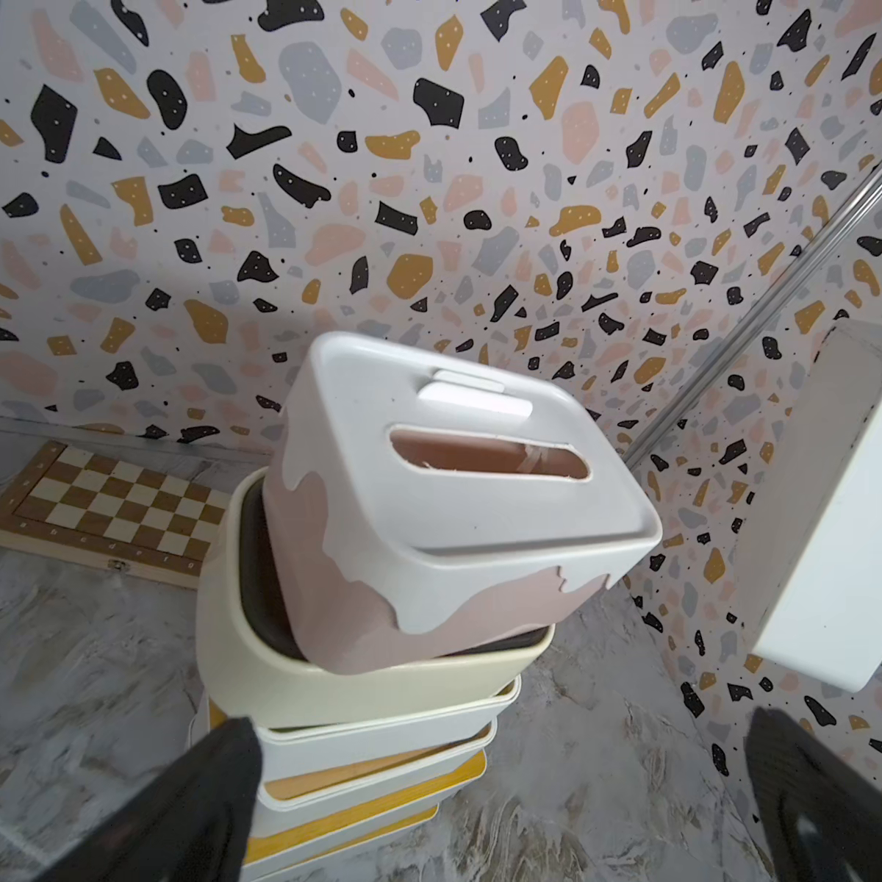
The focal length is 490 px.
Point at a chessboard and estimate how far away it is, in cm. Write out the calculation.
Position in the image: (87, 509)
Edges: (92, 565), (116, 458)
Apparent size = sqrt((116 - 92)**2 + (565 - 458)**2) = 110 px
True size ~ 12.4 cm
Depth = focal length * true size / apparent size = 490 * 12.4 / 110 = 55.2 cm
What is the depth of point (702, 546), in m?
0.977
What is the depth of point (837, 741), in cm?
76.0
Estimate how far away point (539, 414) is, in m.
0.295
